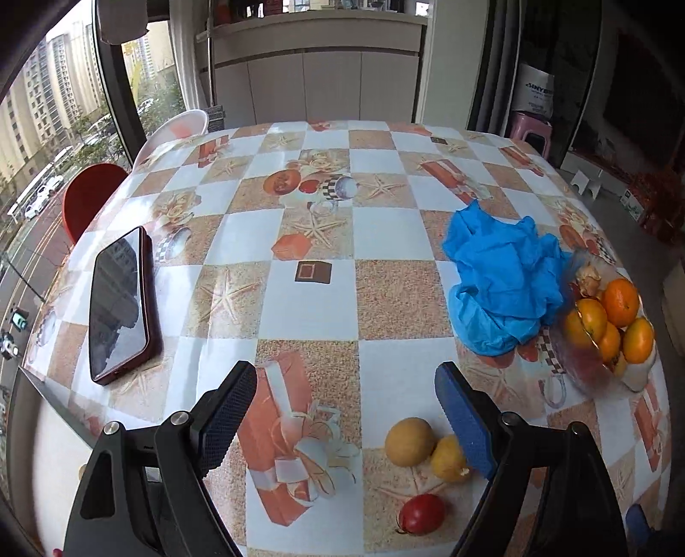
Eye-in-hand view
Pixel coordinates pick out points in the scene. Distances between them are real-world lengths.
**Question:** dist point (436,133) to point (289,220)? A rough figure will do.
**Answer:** 31 cm

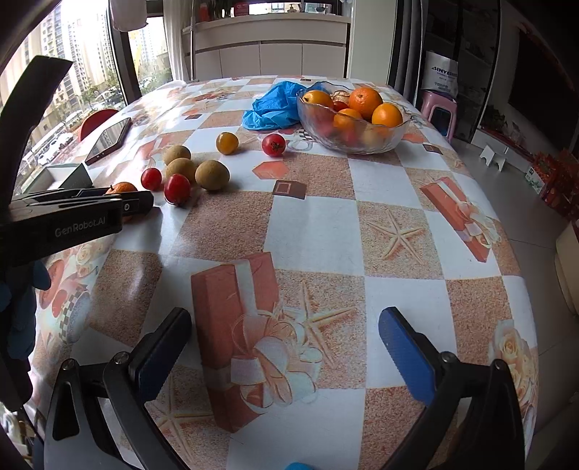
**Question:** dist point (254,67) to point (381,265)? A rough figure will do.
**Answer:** 165 cm

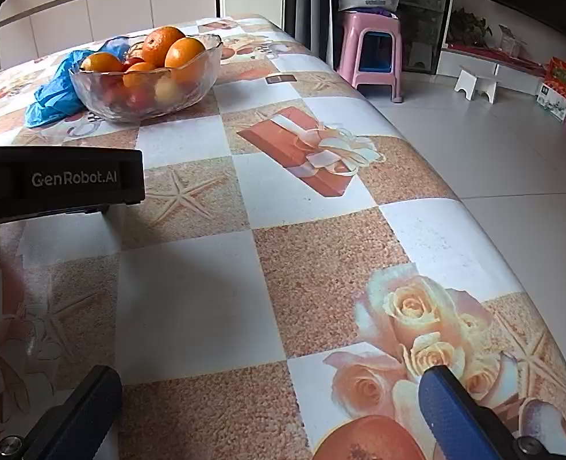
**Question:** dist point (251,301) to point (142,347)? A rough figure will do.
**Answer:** 5 cm

